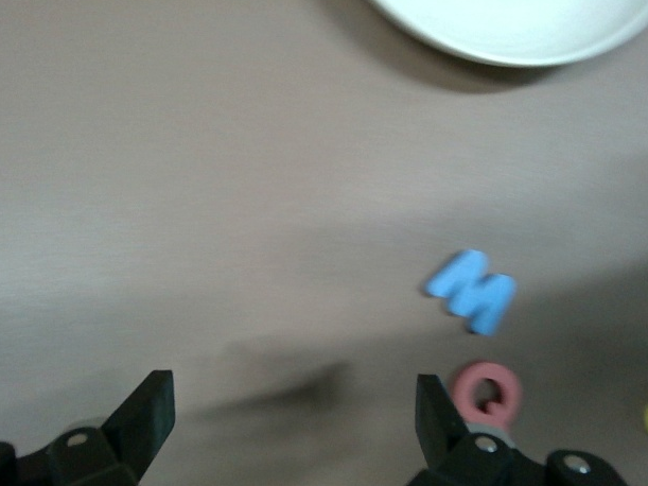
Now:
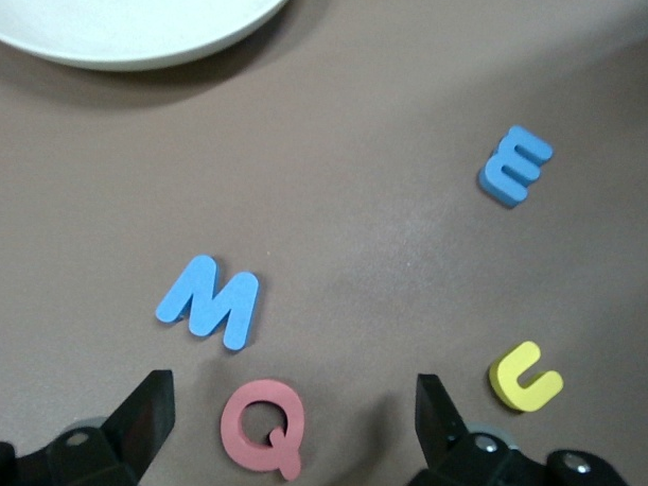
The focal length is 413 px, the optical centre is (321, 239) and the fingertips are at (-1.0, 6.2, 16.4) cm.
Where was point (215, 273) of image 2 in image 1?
[487, 270]
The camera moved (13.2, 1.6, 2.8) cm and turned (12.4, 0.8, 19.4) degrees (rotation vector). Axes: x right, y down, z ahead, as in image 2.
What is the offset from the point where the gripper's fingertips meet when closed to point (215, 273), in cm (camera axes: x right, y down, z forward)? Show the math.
Match in image 1: (487, 270)
Lens distortion: small
Corrected for the turn = (487, 270) rotated by (-12.4, -0.8, -19.4) degrees = (501, 302)
Shift in x = 501 - 215 = 286 px
Pixels from centre = 501 - 321 = 180 px
Depth = (focal length * move right - pixels from centre * move ahead) / shift = (413 * 13.2 - 180 * 2.8) / 286 = (5451.6 - 504) / 286 = 4947.6 / 286 = 17.3 cm
Right of the camera = (x - centre x) * depth / focal length = (215 - 321) * 17.3 / 413 = -4.4 cm
Down from the camera = (y - centre y) * depth / focal length = (273 - 239) * 17.3 / 413 = 1.4 cm
Offset = (right, down, depth) - fingertips = (-4.4, 1.4, 17.3) - (-1.0, 6.2, 16.4) = (-3.4, -4.8, 0.9) cm
Between the fingers? no
